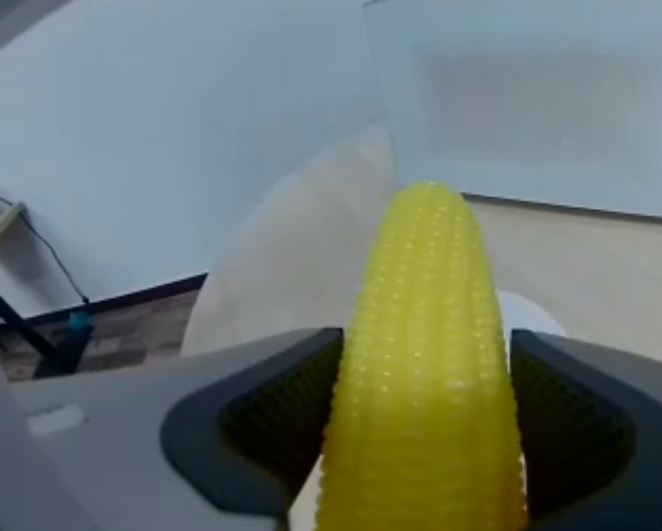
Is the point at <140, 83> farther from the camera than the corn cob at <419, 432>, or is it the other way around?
The point at <140, 83>
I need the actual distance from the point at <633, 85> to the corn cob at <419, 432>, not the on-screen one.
31.0 cm
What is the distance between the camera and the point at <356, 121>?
111.6 cm
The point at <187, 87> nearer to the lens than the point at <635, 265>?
No
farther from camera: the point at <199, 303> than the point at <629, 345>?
Yes
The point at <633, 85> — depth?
16.1 cm
